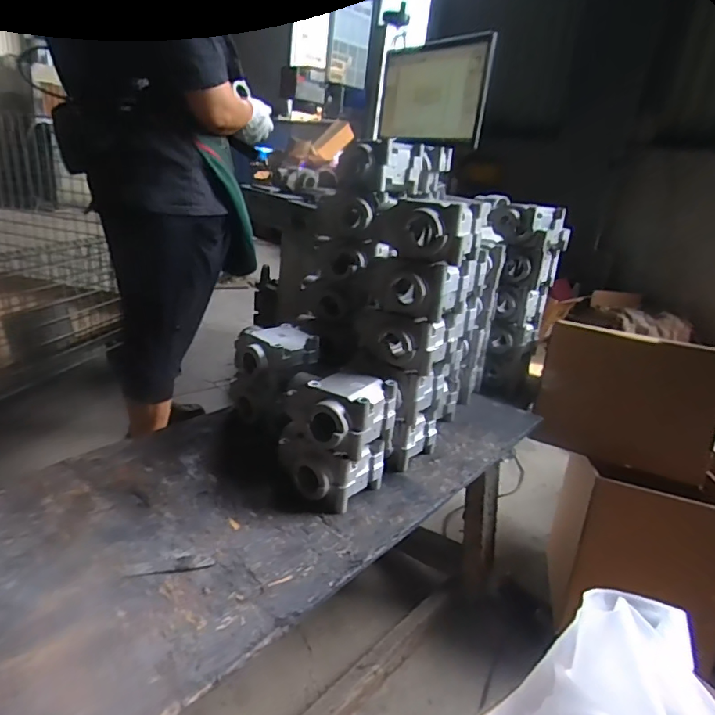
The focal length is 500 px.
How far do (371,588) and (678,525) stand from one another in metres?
0.691

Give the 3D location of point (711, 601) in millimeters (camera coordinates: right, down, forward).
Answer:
(709, 489, 1006)

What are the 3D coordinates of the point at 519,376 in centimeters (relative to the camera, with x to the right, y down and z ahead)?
(38.1, 4.5, 117.8)

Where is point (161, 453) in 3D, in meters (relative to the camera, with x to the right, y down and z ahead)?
(-0.313, 0.153, 0.804)

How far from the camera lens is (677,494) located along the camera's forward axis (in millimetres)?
1025

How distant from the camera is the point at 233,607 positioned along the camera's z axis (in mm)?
539

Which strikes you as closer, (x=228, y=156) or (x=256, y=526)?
(x=256, y=526)

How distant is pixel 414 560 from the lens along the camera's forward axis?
1.264m

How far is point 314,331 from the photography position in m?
1.022

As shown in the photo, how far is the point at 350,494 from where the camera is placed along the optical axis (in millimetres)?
720

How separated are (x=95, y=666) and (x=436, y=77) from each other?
5.002ft

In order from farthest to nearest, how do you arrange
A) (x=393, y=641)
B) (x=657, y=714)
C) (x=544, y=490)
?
1. (x=544, y=490)
2. (x=393, y=641)
3. (x=657, y=714)

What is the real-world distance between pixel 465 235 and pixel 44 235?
2219mm

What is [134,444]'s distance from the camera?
2.696 feet

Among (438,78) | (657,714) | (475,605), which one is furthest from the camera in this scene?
(438,78)

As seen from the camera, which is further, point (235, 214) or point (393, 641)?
point (235, 214)

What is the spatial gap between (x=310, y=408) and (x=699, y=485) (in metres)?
0.847

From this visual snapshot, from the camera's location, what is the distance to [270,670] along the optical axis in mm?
969

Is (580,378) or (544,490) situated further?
(544,490)

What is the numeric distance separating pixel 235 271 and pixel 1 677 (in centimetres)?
101.0

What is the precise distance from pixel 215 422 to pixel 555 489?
1232 mm

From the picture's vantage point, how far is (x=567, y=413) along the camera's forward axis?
4.201 ft

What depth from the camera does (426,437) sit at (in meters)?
0.867
